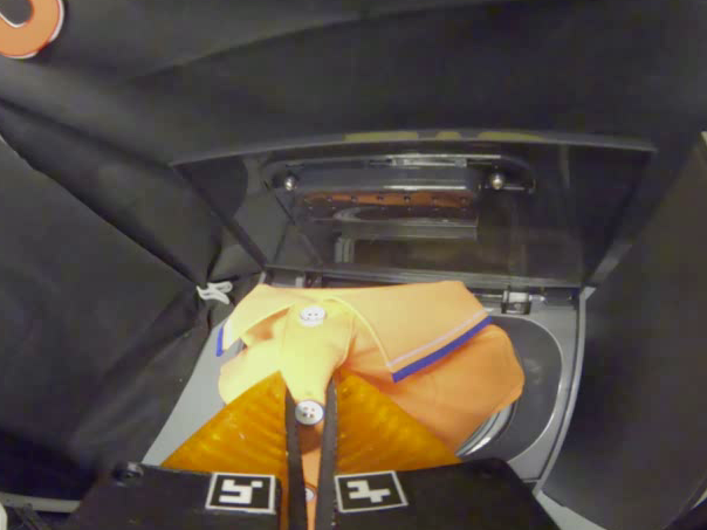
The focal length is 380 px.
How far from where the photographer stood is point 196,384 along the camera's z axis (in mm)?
1283

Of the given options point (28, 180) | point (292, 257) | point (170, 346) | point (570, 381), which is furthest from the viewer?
point (170, 346)

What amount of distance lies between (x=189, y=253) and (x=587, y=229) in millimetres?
1102

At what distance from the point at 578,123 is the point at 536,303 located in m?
0.445

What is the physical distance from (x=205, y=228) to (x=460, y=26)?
0.893 m

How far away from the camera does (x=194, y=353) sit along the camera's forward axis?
1307 millimetres

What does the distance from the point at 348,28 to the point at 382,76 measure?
4.24 inches

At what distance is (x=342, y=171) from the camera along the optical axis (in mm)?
256

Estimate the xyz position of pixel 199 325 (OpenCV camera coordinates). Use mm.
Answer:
(-559, 271, 1300)

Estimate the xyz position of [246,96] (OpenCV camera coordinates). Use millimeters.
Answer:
(-172, -314, 541)

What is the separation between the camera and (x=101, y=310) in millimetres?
914

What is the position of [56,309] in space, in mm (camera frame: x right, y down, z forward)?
(-784, 169, 776)

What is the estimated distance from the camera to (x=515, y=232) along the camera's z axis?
267 millimetres

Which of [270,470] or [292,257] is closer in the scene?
[270,470]

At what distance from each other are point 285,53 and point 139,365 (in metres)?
1.183

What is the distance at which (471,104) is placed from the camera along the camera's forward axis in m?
0.536

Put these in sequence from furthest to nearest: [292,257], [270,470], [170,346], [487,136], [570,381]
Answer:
1. [170,346]
2. [292,257]
3. [570,381]
4. [487,136]
5. [270,470]

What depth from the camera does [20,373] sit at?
680 mm

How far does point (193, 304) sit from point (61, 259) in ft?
1.815

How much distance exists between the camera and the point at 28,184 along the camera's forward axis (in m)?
0.612

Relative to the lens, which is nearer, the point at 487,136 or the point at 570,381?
the point at 487,136

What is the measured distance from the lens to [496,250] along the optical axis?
0.967 feet

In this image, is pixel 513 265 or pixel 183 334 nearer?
pixel 513 265
